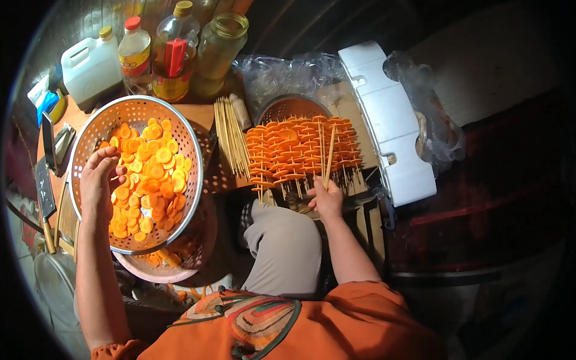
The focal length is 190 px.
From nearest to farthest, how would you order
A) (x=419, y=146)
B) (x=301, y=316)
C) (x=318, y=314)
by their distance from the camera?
(x=301, y=316) → (x=318, y=314) → (x=419, y=146)

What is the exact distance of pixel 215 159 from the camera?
0.474 m

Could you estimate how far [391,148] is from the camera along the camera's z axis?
0.506 m

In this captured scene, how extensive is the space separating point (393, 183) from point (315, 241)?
33.0 centimetres

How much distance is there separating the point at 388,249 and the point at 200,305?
1390mm

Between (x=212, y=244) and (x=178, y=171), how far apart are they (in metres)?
0.260

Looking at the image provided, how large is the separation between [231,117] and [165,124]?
0.654 ft

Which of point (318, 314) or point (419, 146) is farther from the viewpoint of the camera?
point (419, 146)

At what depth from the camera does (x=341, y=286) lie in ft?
1.044

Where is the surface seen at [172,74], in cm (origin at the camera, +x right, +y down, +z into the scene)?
(-26.1, -23.5, 31.0)

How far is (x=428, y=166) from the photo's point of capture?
458 mm

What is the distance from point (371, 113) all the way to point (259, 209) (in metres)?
0.464

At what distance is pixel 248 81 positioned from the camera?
584 millimetres

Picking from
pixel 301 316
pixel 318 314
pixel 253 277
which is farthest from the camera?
pixel 253 277

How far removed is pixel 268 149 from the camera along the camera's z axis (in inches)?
19.88

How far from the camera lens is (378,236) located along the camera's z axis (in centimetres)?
79.7

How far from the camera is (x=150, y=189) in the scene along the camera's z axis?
1.158 feet

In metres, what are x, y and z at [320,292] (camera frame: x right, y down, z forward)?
(0.085, 0.299, 0.427)

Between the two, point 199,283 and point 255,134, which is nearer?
point 255,134

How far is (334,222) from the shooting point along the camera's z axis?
41.4cm

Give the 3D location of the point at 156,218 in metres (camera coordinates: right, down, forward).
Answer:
(-0.309, 0.095, 0.353)

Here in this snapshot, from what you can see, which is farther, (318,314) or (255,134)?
(255,134)

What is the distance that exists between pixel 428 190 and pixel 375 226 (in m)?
0.387
